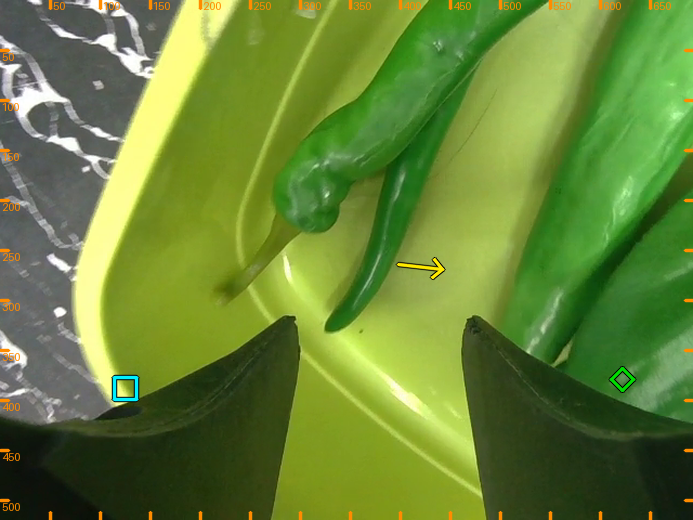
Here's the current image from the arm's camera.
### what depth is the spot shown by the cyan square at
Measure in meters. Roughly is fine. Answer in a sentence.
Along the camera's viewing axis, the spot shown by the cyan square is 0.15 metres out.

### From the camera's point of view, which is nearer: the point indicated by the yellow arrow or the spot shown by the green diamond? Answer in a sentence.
Looking at the point indicated by the yellow arrow and the spot shown by the green diamond, the camera sits closer to the spot shown by the green diamond.

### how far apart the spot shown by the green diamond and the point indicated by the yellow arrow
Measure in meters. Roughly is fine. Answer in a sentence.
The actual distance between the spot shown by the green diamond and the point indicated by the yellow arrow is close to 0.08 metres.

